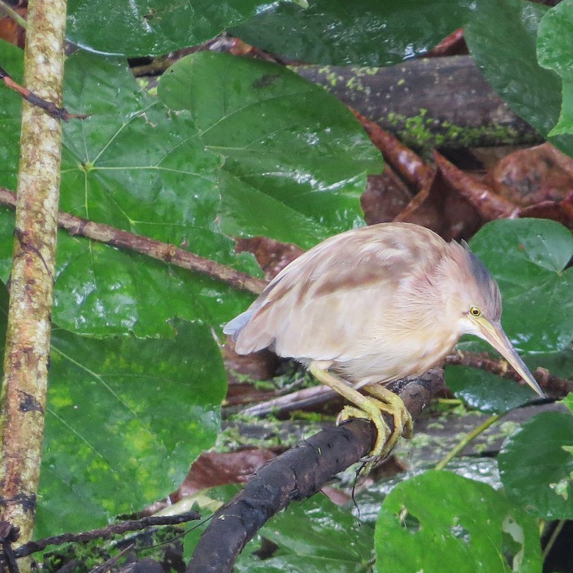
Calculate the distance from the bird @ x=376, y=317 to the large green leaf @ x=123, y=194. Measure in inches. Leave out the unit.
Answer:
6.4
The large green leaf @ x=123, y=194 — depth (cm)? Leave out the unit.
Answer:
74.1
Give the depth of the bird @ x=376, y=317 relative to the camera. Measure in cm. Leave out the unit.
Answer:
73.3
